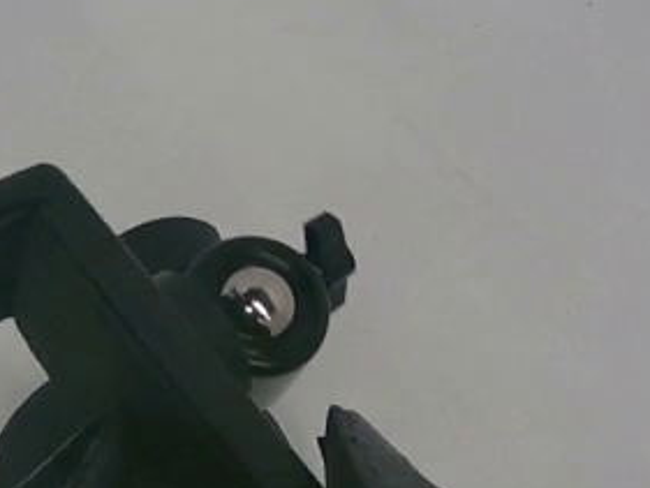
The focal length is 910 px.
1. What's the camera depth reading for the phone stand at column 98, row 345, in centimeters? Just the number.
14.3
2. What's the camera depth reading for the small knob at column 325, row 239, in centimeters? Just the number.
17.5
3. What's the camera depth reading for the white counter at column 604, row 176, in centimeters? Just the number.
43.9
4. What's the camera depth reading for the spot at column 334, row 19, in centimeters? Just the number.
43.9
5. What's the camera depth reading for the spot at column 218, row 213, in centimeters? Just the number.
37.3
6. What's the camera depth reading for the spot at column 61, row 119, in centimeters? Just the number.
37.3
